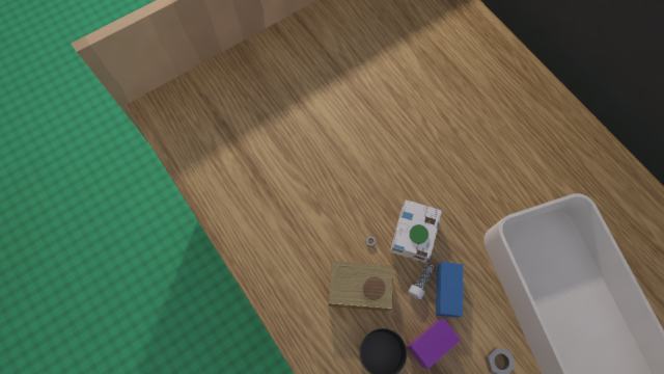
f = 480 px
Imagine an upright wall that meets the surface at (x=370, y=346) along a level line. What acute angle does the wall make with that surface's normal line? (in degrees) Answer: 0
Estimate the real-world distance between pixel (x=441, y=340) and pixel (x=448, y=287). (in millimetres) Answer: 88
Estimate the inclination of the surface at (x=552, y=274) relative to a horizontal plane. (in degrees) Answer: 0
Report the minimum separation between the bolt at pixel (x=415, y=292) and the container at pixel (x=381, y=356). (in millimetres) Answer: 72
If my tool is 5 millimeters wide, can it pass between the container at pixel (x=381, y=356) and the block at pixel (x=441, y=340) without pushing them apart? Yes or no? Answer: Yes
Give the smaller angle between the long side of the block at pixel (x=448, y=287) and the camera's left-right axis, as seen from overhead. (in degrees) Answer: 84
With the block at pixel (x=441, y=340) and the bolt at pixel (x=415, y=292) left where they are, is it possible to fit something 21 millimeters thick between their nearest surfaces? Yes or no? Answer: Yes
